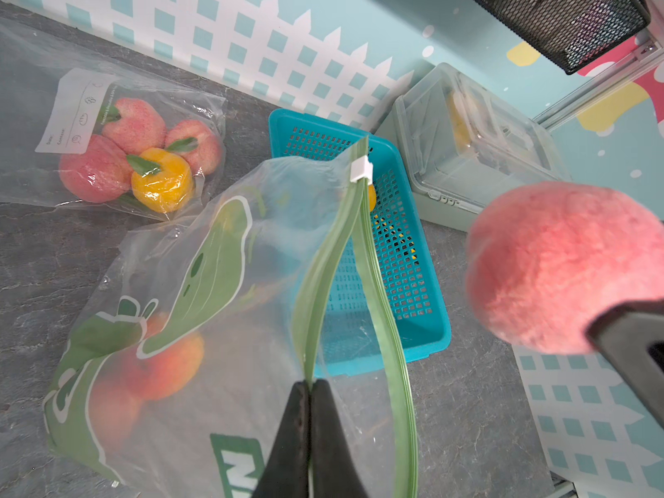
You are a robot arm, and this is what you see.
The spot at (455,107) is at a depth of 51.1 cm.
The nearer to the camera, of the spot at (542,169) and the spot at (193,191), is the spot at (193,191).
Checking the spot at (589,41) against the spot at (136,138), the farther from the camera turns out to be the spot at (589,41).
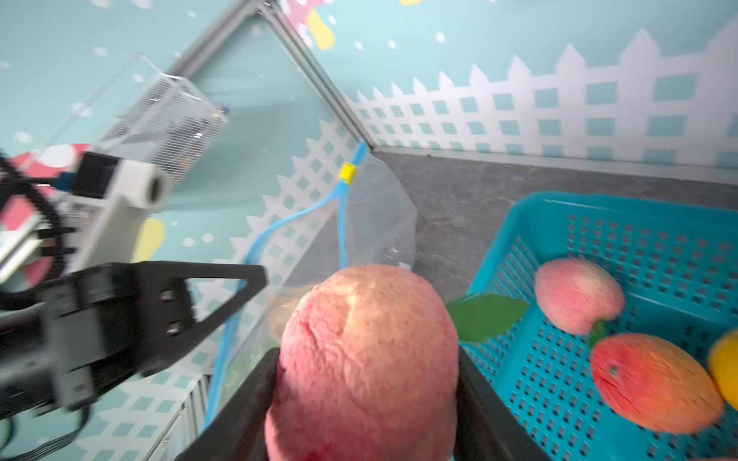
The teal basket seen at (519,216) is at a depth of 29.0 cm.
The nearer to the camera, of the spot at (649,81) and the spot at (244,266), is the spot at (244,266).
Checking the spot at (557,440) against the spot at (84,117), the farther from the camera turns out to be the spot at (84,117).
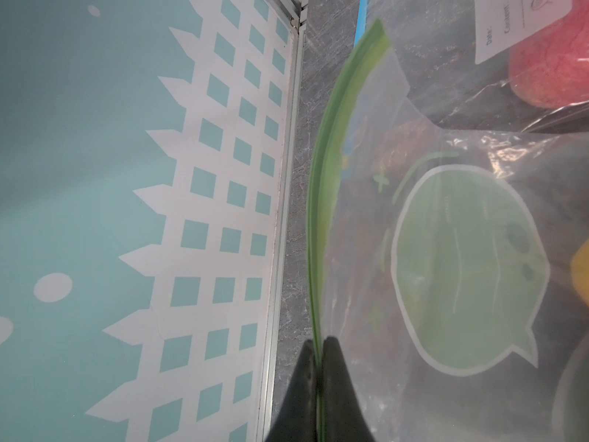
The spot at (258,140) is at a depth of 38.5 cm.
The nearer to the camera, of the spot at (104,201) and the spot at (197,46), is the spot at (104,201).
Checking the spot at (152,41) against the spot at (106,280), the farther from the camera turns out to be the spot at (152,41).
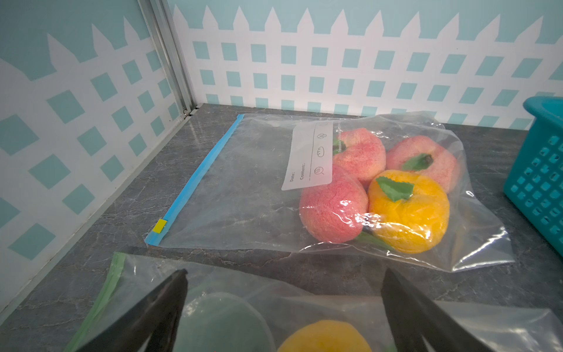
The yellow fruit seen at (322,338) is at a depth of 12.0 cm.
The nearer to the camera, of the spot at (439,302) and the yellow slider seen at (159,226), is the spot at (439,302).
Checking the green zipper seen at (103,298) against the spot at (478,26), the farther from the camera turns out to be the spot at (478,26).
